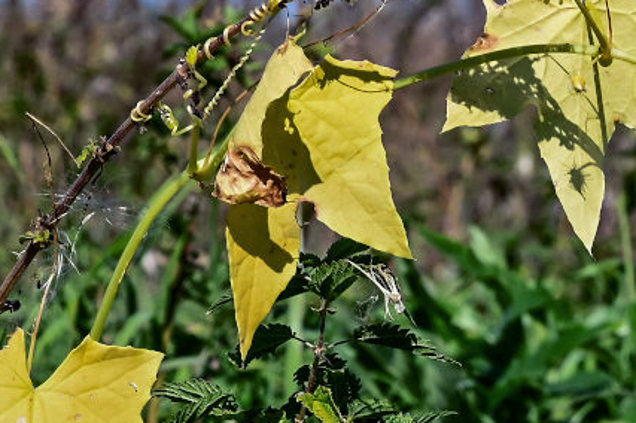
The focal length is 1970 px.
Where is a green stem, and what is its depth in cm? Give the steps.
Location: (490, 58)
Opposite edges: (392, 82), (598, 48)
Size in the image = √((598 - 392)² + (82 - 48)²) = 209 px
Actual size ≈ 6.0 cm
Distance from the camera = focal length · actual size / size in the image = 1970 · 6.0 / 209 = 56.6 cm
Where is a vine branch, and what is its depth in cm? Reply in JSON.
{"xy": [163, 90], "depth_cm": 52.5}
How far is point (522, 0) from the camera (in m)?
0.581
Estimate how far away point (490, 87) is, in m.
0.584
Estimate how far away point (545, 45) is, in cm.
58.2
